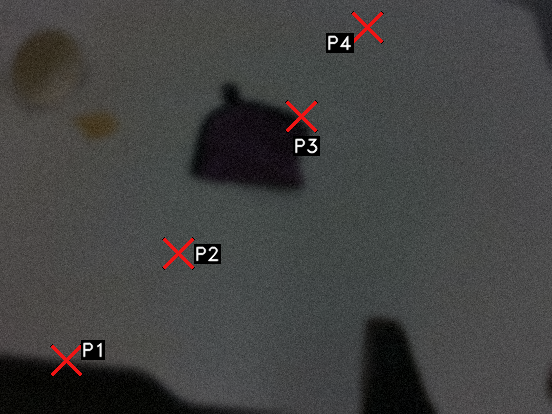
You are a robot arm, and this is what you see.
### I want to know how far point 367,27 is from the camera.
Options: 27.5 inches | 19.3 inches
27.5 inches

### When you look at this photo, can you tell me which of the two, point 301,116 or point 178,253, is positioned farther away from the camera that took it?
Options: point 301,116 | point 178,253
point 301,116

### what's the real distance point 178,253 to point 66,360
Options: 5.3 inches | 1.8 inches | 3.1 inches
5.3 inches

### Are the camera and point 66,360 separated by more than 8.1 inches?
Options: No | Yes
Yes

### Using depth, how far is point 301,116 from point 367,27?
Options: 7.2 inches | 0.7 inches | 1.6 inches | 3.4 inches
7.2 inches

